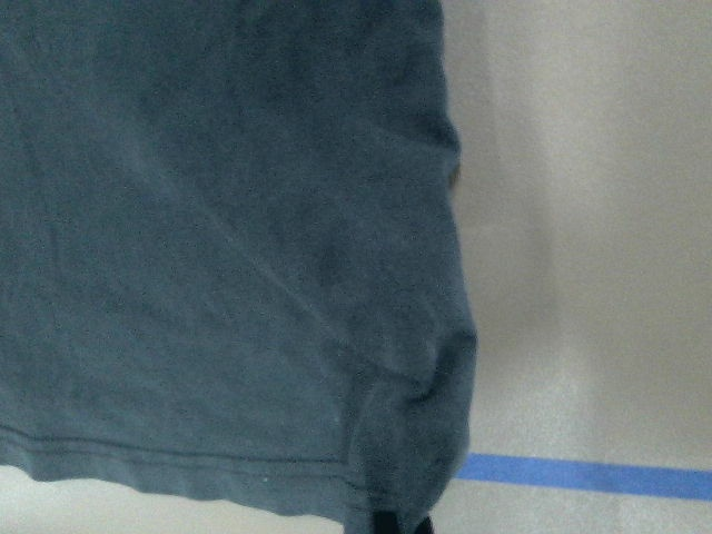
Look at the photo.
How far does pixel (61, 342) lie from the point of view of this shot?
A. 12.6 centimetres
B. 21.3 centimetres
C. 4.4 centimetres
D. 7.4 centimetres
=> B.
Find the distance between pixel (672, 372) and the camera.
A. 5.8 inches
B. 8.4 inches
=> A.
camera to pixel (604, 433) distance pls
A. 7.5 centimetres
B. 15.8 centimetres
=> B.
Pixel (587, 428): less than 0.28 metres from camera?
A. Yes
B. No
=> A.
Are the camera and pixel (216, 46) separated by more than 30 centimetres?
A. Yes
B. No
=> B.
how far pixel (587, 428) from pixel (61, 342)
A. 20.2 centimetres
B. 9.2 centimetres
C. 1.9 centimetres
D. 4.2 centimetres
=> A.
